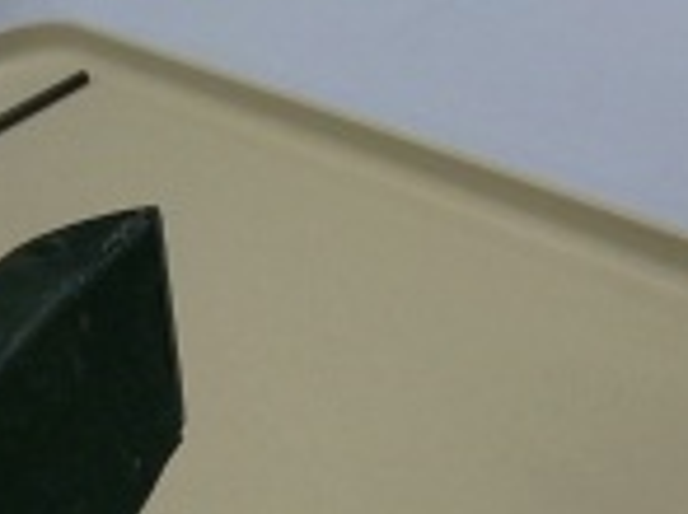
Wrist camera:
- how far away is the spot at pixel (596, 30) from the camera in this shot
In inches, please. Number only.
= 13.7
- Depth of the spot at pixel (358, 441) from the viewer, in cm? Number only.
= 24.3
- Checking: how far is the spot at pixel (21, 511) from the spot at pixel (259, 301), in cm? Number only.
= 21.2
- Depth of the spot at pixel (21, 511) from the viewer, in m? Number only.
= 0.074
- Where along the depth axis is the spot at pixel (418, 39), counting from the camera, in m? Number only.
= 0.369
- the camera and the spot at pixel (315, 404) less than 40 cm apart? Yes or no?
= yes
